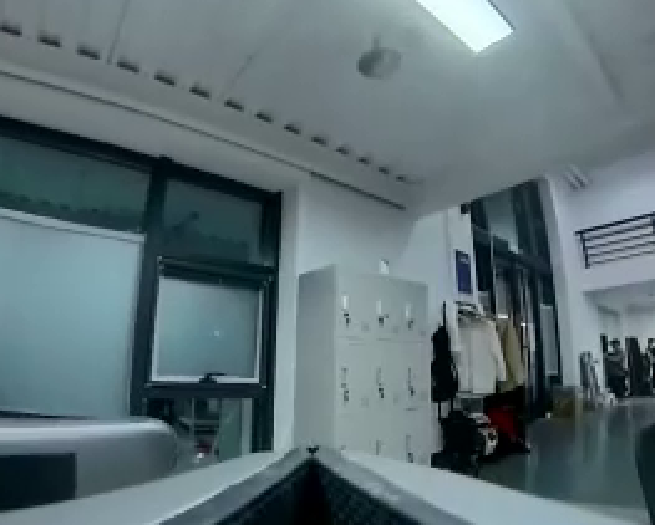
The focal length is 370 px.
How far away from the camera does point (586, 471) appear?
2.51 metres

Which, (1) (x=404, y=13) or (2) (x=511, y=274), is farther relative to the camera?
(2) (x=511, y=274)

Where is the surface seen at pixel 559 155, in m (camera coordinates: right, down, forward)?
(1.622, -0.748, 2.366)

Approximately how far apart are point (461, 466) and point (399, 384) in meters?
1.30

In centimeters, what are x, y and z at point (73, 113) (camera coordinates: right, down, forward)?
(-146.7, -87.2, 185.1)

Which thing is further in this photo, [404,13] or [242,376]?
[242,376]

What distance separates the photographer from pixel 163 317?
7.332 feet

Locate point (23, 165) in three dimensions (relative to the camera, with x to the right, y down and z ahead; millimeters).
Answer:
(-1886, -609, 1923)

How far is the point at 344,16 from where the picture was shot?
164.9cm

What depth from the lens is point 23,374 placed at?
5.534 feet

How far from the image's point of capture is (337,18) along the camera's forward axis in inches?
65.48

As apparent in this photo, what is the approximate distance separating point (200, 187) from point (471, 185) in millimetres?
2127

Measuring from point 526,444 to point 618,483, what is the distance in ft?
4.39

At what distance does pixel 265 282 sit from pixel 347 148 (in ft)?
3.93

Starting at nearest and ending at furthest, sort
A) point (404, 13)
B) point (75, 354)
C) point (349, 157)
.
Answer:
1. point (404, 13)
2. point (75, 354)
3. point (349, 157)

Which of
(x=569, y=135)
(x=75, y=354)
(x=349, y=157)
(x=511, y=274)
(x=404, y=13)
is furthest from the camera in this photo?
(x=511, y=274)

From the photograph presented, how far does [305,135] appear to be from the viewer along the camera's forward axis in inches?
105.14

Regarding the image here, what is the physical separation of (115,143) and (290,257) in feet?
4.58

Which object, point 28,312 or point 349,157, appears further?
point 349,157

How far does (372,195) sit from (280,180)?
85.6cm

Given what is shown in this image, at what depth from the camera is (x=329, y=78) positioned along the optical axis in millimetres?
2082

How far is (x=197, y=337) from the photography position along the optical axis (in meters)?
2.35

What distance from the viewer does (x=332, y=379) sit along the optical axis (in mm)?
2046
